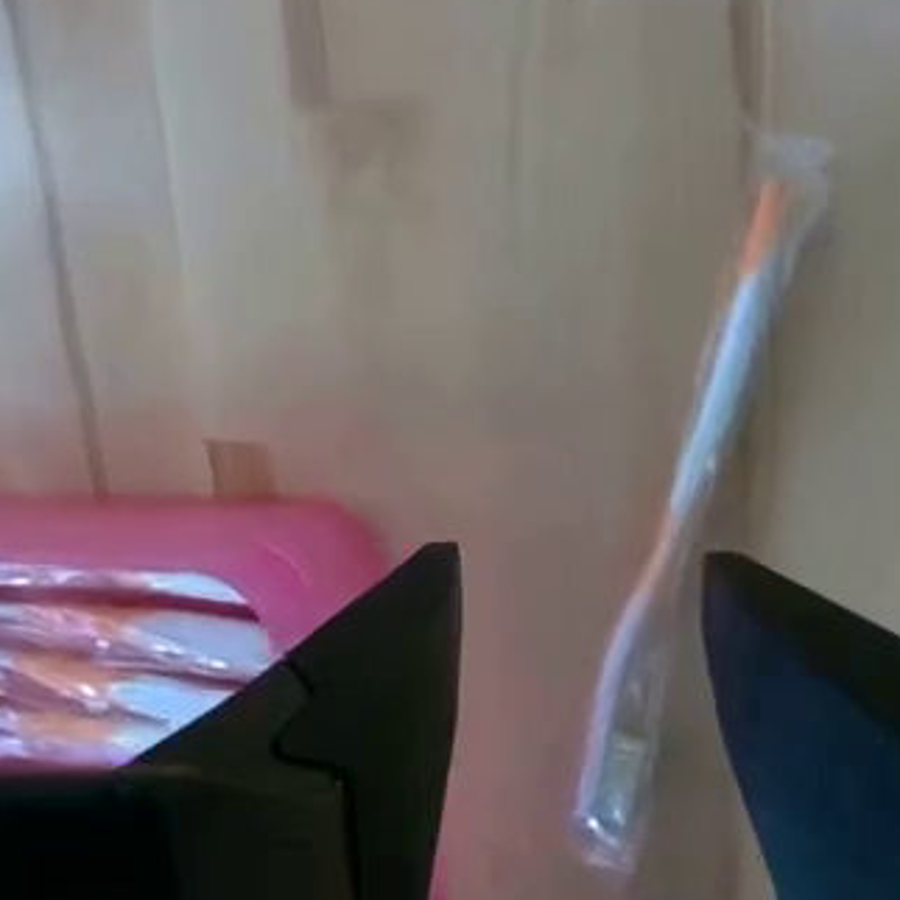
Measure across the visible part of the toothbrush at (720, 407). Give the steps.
Actual size ≈ 20.6 cm
Edges: (590, 859), (799, 137)
Size in the image = sqrt((799 - 590)^2 + (859 - 137)^2) = 752 px
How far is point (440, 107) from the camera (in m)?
0.231
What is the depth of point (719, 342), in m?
0.218
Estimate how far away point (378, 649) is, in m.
0.077
